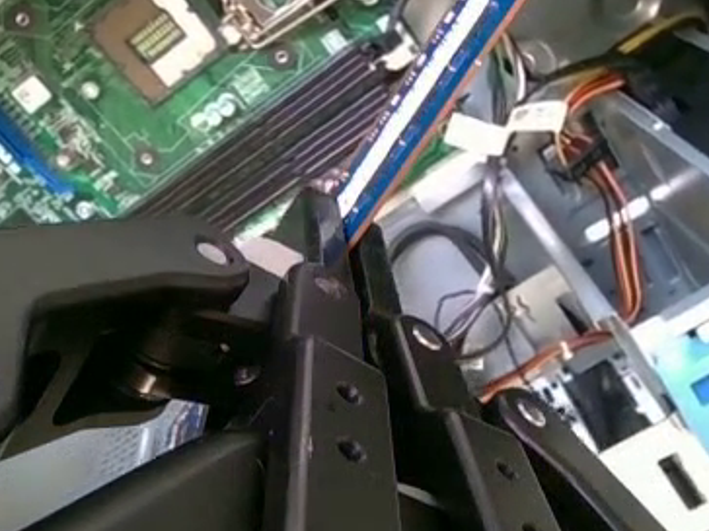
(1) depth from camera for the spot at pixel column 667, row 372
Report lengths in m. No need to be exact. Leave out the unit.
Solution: 0.23
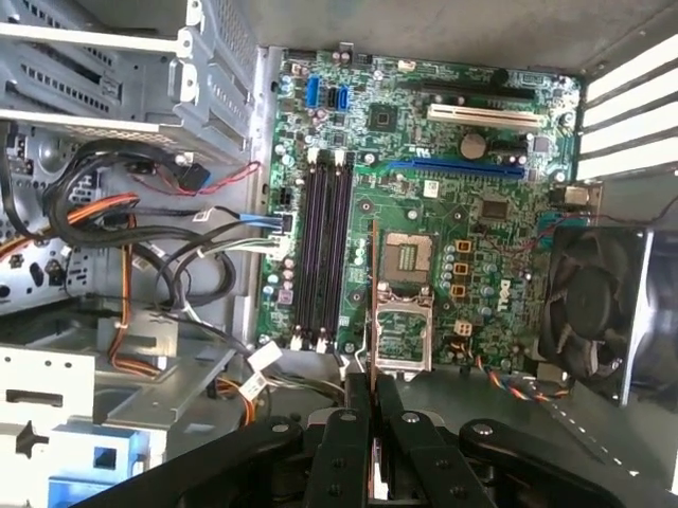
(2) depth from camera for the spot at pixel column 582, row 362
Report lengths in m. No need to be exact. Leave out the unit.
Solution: 0.25
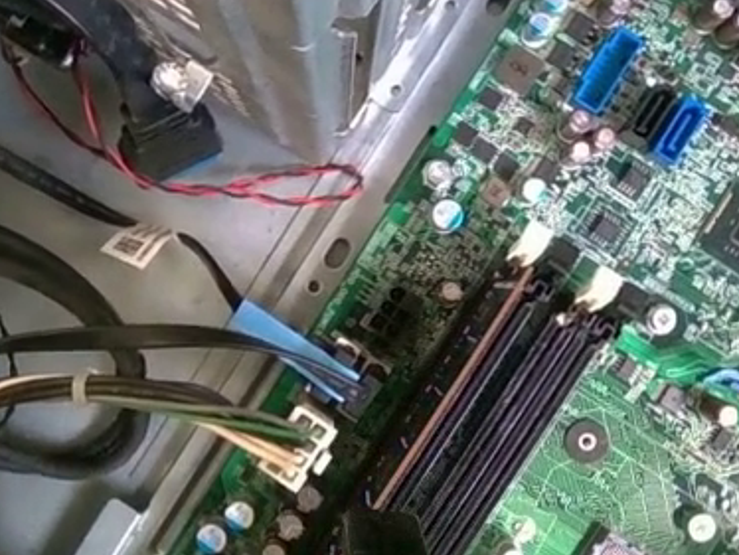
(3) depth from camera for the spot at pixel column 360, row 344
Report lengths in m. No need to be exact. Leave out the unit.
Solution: 0.21
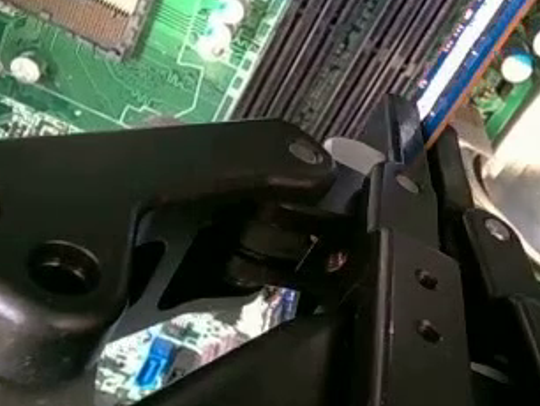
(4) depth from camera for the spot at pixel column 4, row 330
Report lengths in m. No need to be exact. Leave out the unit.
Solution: 0.07
